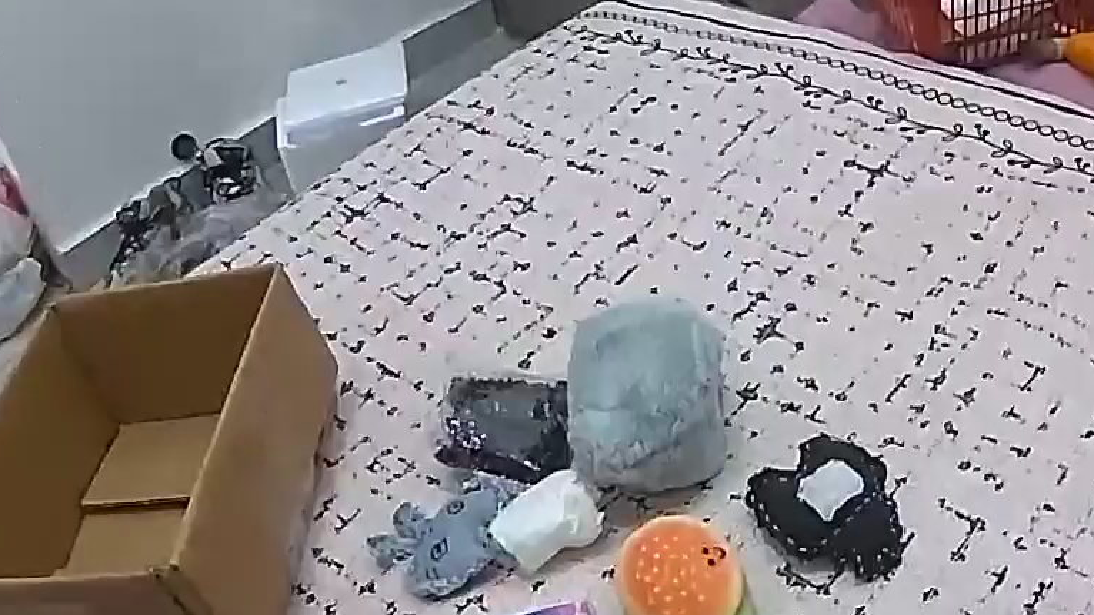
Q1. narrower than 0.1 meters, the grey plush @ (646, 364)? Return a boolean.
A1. True

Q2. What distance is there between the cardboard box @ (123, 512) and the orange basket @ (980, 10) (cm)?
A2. 65.5 centimeters

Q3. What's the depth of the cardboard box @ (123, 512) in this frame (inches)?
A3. 20.9 inches

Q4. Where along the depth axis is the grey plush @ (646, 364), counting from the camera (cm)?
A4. 44.7 centimeters

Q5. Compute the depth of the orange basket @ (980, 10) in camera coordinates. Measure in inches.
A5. 28.0 inches

